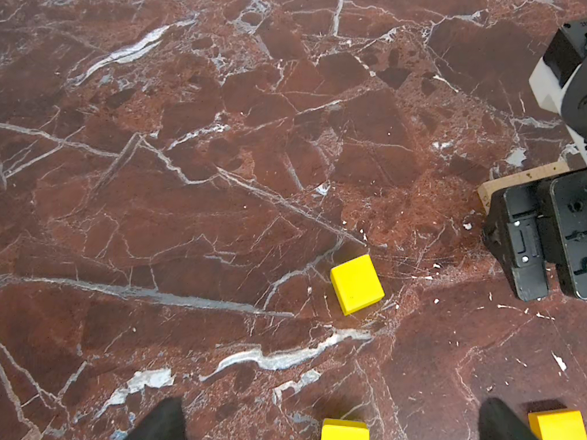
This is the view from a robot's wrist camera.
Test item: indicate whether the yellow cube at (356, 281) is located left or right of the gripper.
right

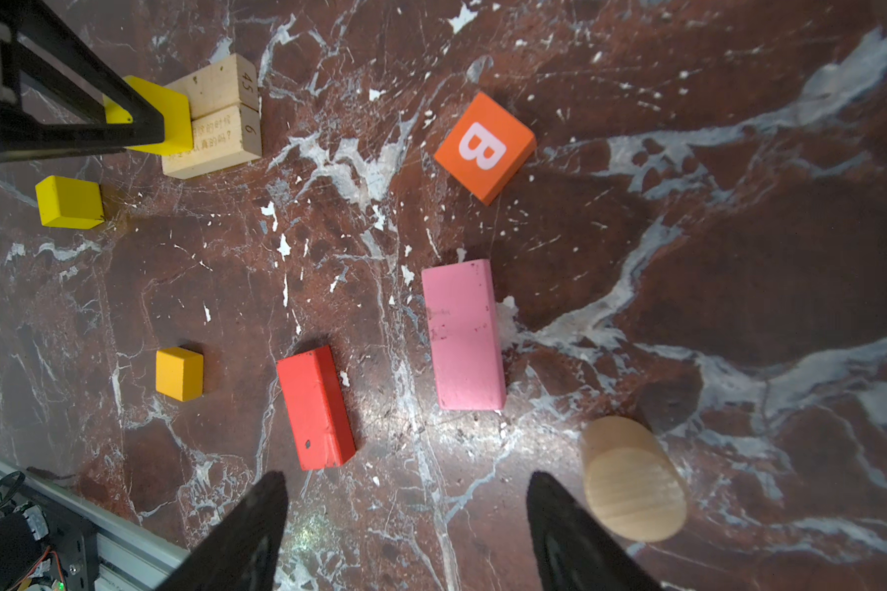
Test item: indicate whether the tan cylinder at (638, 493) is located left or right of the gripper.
right

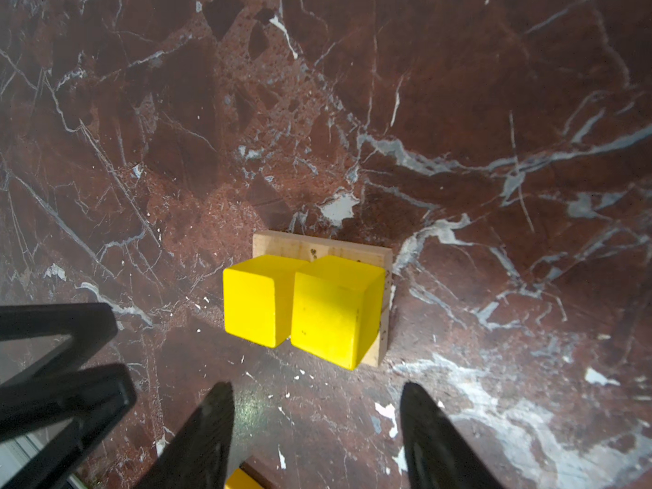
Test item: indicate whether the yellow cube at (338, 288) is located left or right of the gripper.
right

